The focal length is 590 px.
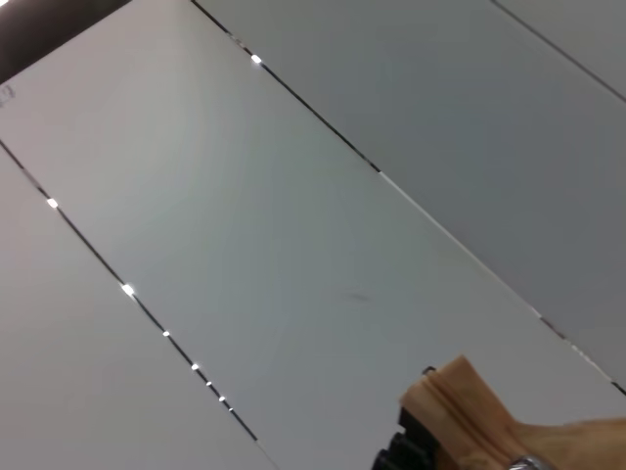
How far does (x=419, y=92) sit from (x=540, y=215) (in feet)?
0.752

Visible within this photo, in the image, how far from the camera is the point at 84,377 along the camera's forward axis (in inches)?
32.32

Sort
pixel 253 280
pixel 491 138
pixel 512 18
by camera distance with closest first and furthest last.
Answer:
pixel 512 18
pixel 491 138
pixel 253 280

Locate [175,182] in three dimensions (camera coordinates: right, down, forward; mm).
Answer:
(-224, -84, 925)

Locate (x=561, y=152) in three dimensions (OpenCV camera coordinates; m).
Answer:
(0.287, -0.100, 0.708)

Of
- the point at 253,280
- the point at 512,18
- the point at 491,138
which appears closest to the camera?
the point at 512,18

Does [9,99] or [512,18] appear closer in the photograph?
[512,18]

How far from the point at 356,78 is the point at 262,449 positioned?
0.538 m

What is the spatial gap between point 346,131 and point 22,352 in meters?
0.574

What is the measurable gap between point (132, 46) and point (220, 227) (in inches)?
14.17

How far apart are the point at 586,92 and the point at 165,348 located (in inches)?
24.57

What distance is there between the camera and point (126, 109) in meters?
0.963

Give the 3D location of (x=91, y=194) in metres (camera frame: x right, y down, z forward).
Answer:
(-0.349, -0.064, 0.912)

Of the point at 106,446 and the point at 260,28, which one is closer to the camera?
the point at 106,446

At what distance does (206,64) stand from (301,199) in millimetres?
291

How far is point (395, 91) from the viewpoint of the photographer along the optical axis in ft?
2.722

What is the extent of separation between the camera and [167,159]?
938 mm

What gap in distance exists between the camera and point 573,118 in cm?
67.3

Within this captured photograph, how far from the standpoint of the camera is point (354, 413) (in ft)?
2.694

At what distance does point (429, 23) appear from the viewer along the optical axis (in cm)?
73.1

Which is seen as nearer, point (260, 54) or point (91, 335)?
point (91, 335)

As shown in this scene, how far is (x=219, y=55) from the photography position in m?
1.005

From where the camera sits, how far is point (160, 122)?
0.958 metres
